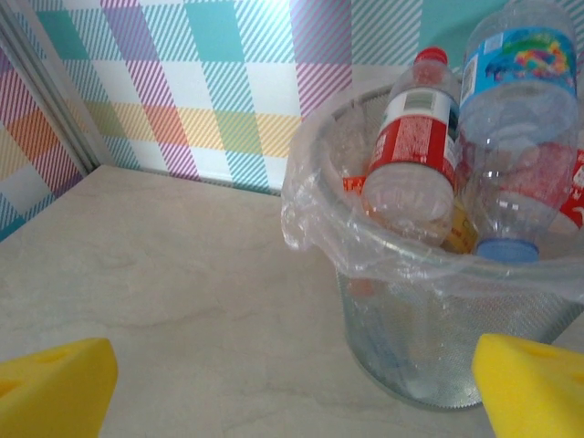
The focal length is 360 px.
Along the viewing direction, how far away is the bin at 428,352 (centimeters)?
31.4
distance from camera to the spot at 470,417 (centimeters)?
38.8
How much more distant from the viewpoint is the spot at 189,152 than the red-labelled bottle at 414,137 (centimeters)?
51.0
How far off is the blue-labelled bottle at 516,64 from whoever took this picture (centimeters)?
23.0
Depth order question: does the spot at 481,229 come after the spot at 211,336 going away from the camera?
No
How distant is the blue-labelled bottle at 516,64 from the spot at 480,272 (centimeters)?
14.0
Check: the spot at 480,272 nearer than 43 centimetres to camera?
Yes
